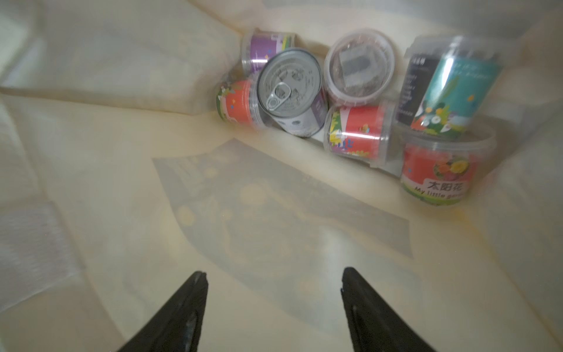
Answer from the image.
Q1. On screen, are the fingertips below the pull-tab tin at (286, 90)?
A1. Yes.

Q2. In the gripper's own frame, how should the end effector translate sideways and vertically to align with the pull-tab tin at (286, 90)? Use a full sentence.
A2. To center the pull-tab tin at (286, 90) on the tool axis, the gripper moves 1.0cm right and 6.5cm up.

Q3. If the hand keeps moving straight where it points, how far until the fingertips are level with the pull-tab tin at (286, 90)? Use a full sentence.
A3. Only counting the approach direction, the pull-tab tin at (286, 90) is forward of the fingertip plane by 17.2cm.

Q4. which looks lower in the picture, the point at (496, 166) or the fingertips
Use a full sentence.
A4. The fingertips are lower in the picture.

